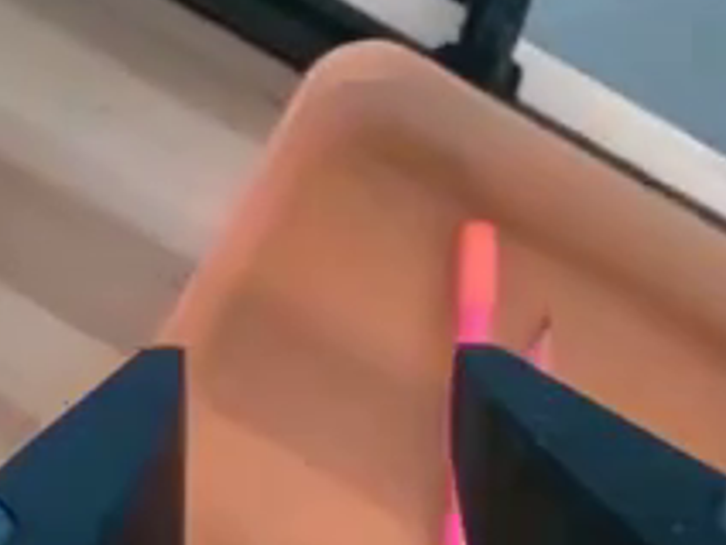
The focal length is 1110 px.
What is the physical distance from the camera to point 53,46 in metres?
0.320

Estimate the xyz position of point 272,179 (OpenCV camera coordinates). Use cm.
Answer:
(-2.4, -2.4, 28.8)

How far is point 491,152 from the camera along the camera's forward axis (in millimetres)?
296

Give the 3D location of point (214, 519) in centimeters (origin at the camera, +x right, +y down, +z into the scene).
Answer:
(-4.2, 6.8, 31.1)

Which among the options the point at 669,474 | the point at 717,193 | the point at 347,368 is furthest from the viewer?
the point at 717,193

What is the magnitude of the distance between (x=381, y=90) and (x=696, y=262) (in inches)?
3.61

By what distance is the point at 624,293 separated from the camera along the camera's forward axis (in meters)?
0.331

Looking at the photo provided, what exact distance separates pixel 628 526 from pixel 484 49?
0.240 metres

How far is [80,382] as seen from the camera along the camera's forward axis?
1.019ft

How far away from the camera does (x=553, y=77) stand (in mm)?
338

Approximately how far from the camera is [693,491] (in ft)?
0.258

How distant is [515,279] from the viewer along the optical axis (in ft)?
1.084

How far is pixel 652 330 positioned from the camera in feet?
1.100

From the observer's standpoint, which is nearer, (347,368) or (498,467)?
(498,467)

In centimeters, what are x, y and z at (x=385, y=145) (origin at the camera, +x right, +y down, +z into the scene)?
(0.6, -3.7, 32.0)

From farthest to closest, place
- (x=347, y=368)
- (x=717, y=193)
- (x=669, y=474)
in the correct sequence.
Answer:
(x=717, y=193)
(x=347, y=368)
(x=669, y=474)

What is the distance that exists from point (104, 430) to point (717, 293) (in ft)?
0.823

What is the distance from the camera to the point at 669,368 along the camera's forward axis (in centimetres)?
33.5

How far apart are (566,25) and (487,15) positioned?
1.009 metres

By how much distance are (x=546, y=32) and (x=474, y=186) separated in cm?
98.8

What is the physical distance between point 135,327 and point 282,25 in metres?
0.098

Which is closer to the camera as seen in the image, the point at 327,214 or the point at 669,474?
the point at 669,474

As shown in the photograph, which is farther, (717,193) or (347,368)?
(717,193)
